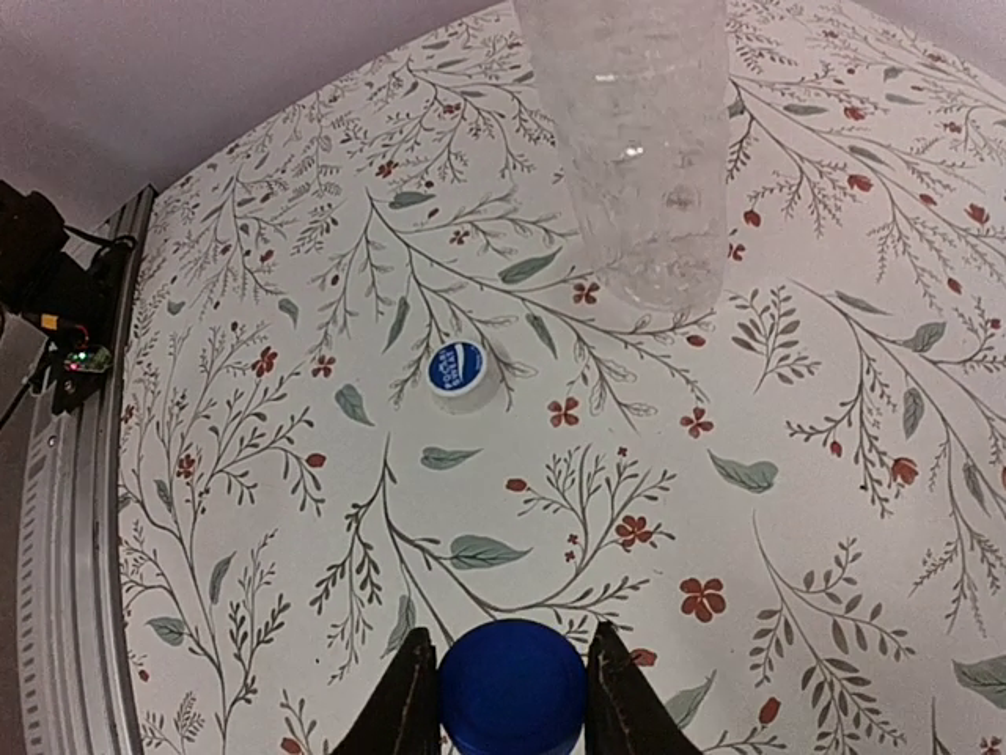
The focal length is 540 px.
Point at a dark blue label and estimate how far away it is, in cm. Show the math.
Location: (456, 368)
Edges: (431, 366), (483, 366)
Apparent span = 483 - 431 = 52 px
Physical span ≈ 2.3 cm
Depth = focal length × physical span / apparent span = 540 × 2.3 / 52 = 23.9 cm
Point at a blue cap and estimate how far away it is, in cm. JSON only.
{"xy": [511, 675], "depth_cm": 8.6}
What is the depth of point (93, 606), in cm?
23.4
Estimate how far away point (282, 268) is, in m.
0.332
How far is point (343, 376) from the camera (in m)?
0.266
